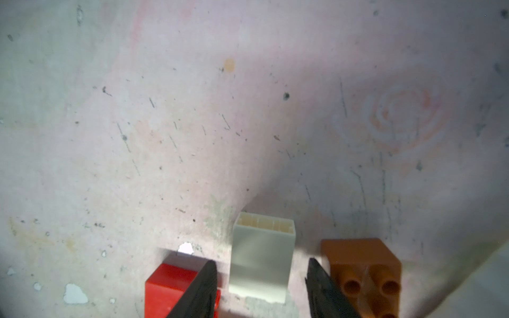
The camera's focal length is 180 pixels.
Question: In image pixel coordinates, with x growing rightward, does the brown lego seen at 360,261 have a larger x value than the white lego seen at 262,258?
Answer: yes

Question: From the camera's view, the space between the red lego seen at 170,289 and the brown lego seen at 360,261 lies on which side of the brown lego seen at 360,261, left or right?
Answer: left

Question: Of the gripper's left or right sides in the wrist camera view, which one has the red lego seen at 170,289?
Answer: left

